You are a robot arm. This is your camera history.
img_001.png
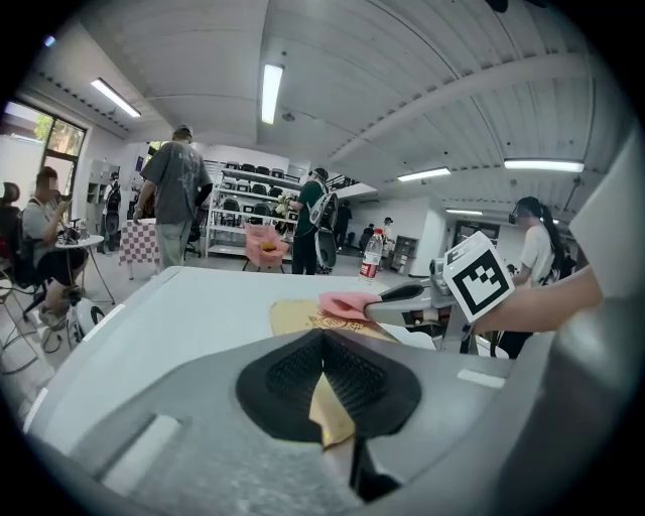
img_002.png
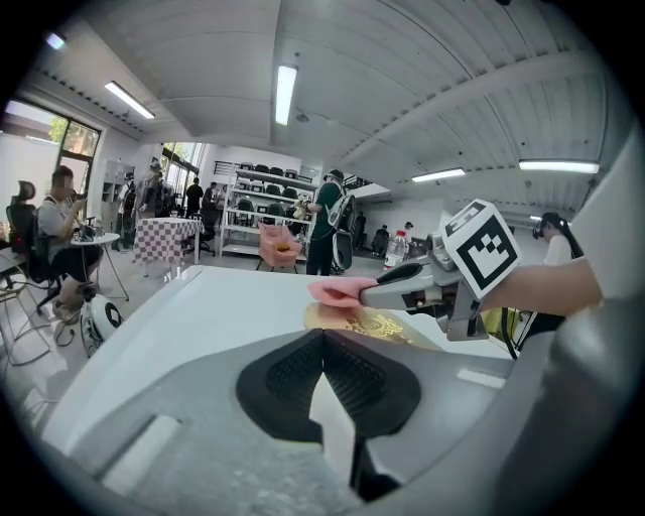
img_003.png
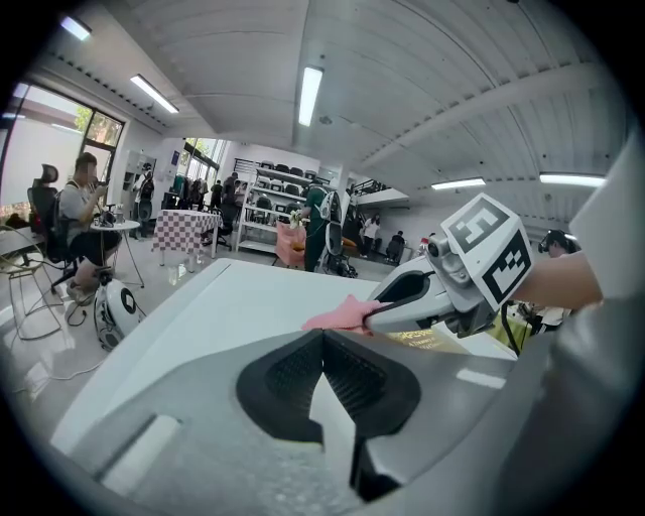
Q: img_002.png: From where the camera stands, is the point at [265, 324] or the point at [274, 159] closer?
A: point at [265, 324]
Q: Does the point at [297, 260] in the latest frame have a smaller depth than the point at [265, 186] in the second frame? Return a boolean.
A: true
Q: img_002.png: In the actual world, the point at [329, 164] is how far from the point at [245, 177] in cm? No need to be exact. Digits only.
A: 217
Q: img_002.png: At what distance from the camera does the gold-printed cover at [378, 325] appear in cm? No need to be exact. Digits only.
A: 24
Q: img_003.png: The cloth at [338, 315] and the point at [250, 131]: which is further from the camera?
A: point at [250, 131]
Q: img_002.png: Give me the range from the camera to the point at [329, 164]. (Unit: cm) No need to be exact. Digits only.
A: 373
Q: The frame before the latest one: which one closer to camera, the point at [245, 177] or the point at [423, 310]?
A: point at [423, 310]
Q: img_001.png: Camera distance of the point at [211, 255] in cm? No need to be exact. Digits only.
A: 298
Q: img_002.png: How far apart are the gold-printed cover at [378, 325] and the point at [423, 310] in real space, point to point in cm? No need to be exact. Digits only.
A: 8
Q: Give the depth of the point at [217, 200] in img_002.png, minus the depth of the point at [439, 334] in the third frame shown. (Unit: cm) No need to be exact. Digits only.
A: 264
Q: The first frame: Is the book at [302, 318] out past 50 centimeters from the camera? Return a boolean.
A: false
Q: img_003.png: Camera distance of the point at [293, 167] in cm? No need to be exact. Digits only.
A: 321
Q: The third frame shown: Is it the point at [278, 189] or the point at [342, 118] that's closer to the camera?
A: point at [342, 118]
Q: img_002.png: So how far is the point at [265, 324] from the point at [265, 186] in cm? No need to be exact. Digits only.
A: 384
